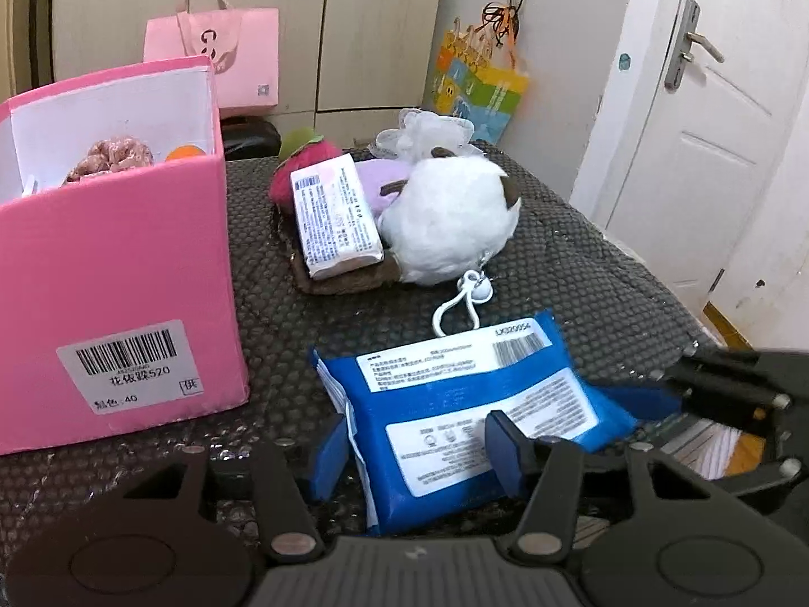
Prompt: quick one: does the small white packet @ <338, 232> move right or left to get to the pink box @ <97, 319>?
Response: Left

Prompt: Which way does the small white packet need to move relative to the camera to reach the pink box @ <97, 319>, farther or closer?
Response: Closer

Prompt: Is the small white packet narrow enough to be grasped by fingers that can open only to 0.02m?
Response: No

